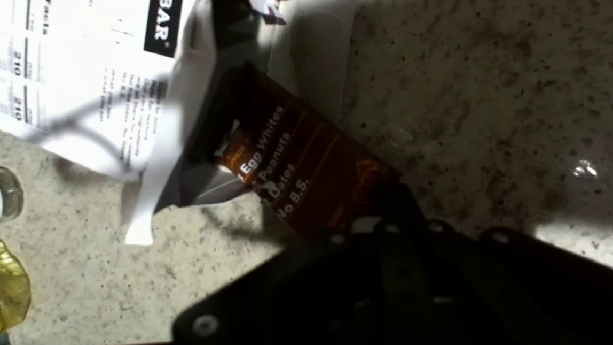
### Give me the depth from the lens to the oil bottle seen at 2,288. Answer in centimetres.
The depth is 33.5 centimetres.

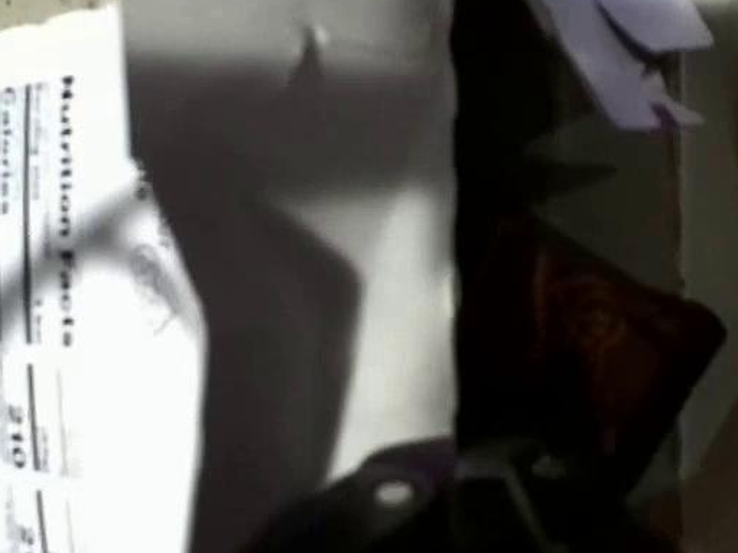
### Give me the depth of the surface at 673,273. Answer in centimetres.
The depth is 17.9 centimetres.

